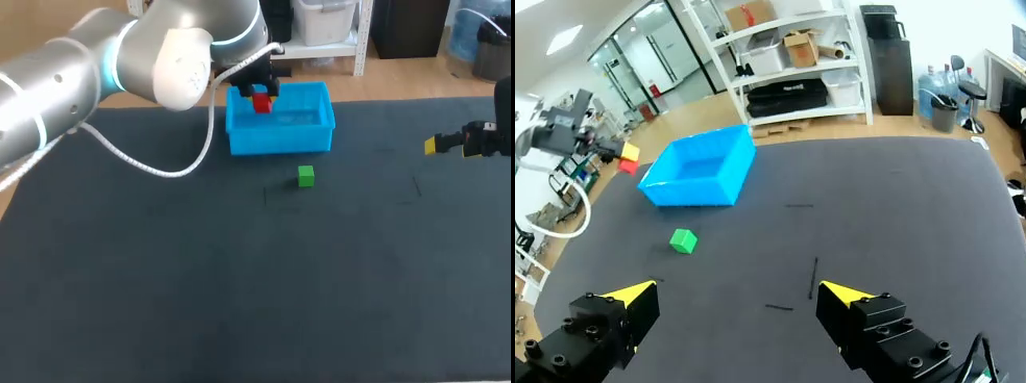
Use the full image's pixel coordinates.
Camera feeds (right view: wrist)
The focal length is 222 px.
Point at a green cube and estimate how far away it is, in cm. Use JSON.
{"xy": [682, 239], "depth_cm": 35.6}
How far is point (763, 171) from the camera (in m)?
0.434
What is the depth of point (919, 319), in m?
0.168
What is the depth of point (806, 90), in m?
1.627
